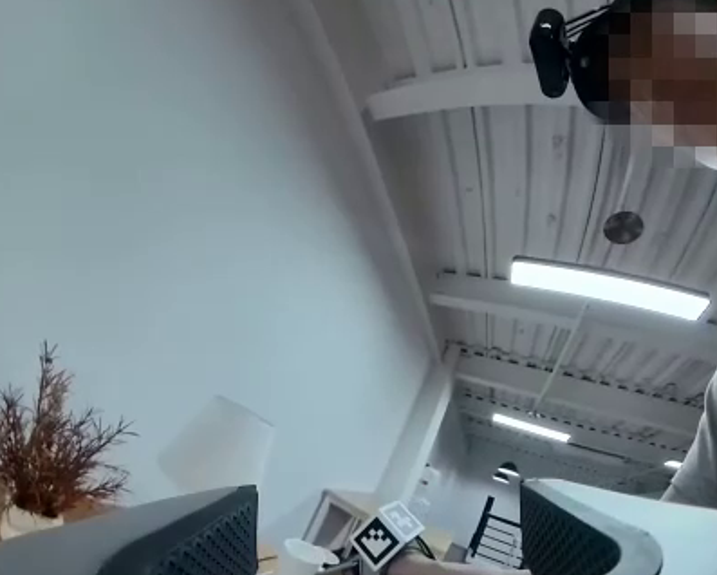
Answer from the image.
what is distance of the spot at [555, 339] to the camera
(in metres) Number only.
Answer: 2.42
what is distance of the spot at [391, 116] to the camera
(in metres) Number only.
Answer: 1.49
what is distance of the spot at [391, 433] to the camera
(in metres) Number only.
Answer: 2.51
what is distance of the spot at [190, 364] to the camera
(in metres) Number only.
Answer: 0.96
what is distance of the spot at [604, 373] to the camera
(in metres) Number only.
Answer: 2.29
what is distance of the spot at [161, 245] to the camera
(in metres) Number only.
Answer: 0.88
